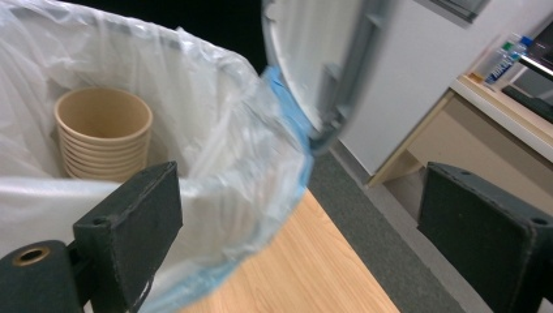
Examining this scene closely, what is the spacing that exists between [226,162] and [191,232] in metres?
0.09

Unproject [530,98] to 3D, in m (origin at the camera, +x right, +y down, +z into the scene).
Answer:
(1.191, -0.271, 1.318)

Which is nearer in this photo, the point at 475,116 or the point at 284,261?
the point at 284,261

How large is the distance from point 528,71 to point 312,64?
1948 millimetres

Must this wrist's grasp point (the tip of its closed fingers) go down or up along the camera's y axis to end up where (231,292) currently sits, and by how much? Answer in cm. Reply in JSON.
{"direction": "down", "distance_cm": 16.4}

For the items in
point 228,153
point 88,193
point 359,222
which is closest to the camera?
point 88,193

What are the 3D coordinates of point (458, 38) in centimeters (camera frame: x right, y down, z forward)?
(76.0, -49.1, 116.9)

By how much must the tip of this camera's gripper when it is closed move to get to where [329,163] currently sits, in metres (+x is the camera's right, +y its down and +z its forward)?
(0.298, 0.035, 1.517)

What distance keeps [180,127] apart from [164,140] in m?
0.03

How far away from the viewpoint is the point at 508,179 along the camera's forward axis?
1.11m

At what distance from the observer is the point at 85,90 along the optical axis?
0.26 m

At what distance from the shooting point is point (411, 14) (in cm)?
129.1

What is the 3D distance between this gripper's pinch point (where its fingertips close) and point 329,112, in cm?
3.9

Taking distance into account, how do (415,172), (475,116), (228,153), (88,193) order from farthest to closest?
1. (415,172)
2. (475,116)
3. (228,153)
4. (88,193)

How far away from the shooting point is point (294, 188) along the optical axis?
0.16 meters

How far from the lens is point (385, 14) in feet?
0.34

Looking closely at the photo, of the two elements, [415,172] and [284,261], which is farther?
[415,172]

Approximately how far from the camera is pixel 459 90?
1.19 m

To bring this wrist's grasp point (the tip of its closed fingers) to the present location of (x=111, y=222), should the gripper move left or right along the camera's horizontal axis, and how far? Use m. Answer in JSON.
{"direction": "left", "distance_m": 0.043}

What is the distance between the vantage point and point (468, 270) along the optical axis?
0.08 meters

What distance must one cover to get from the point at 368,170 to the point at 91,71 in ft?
5.00

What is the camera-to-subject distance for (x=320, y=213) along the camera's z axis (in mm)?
505

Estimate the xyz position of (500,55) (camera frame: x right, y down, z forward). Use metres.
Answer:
(0.917, -0.413, 1.149)

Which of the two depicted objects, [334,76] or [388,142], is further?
[388,142]

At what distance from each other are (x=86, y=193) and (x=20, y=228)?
1.09 inches

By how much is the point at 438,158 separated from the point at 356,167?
0.43 metres

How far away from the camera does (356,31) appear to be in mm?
110
